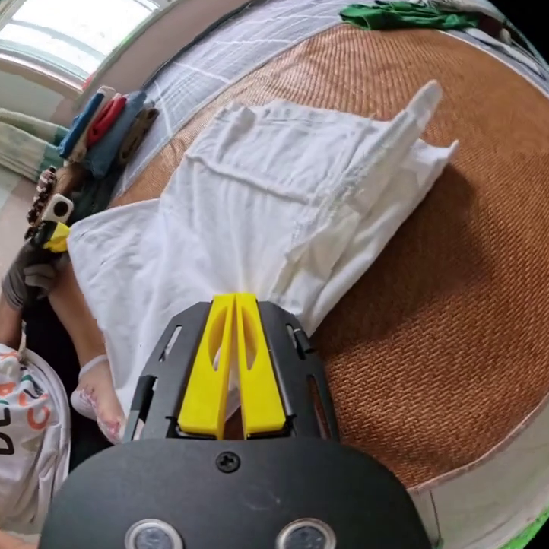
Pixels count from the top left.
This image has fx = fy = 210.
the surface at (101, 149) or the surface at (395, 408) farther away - The surface at (101, 149)
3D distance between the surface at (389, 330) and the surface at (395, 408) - 0.066 m
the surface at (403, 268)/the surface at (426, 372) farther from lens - The surface at (403, 268)
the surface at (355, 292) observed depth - 0.185 m
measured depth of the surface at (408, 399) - 0.137 m
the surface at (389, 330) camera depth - 0.162 m
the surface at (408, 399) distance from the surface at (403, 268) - 0.109 m
